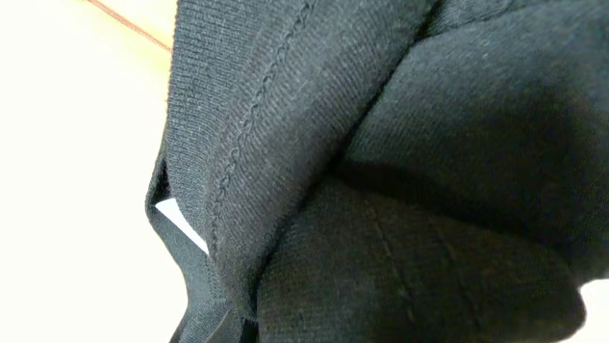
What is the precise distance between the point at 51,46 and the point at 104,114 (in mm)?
95

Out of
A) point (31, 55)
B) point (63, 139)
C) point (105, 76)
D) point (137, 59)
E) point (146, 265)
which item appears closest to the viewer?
point (31, 55)

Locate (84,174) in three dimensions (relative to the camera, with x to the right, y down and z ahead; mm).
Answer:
(-299, 5, 422)

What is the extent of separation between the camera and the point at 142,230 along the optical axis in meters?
0.495

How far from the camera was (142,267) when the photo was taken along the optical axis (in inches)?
19.80

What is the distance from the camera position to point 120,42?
443mm

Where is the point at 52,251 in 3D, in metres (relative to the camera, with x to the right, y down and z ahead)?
(-0.326, 0.104, 0.401)

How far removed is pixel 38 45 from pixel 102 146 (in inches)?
5.38

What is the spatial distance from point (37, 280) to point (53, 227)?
6.8 cm

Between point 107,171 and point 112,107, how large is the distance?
0.302ft

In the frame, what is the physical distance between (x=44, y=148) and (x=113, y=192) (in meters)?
0.101

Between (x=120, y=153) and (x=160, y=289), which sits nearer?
(x=120, y=153)

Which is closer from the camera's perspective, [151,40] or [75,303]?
[75,303]

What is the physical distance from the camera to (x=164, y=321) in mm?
543

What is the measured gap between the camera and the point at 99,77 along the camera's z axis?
42.5 centimetres

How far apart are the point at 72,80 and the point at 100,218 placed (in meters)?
0.189

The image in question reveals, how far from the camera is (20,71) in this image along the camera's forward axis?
14.16 inches

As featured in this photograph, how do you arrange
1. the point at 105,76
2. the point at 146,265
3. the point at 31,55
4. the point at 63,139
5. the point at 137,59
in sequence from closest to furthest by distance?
1. the point at 31,55
2. the point at 63,139
3. the point at 105,76
4. the point at 137,59
5. the point at 146,265

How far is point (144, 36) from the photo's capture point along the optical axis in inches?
18.33

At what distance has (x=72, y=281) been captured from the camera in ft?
1.389

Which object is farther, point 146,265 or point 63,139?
point 146,265

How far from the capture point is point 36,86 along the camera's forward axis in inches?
14.65

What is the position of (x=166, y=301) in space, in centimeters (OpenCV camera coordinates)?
(-24.1, 22.7, 54.5)
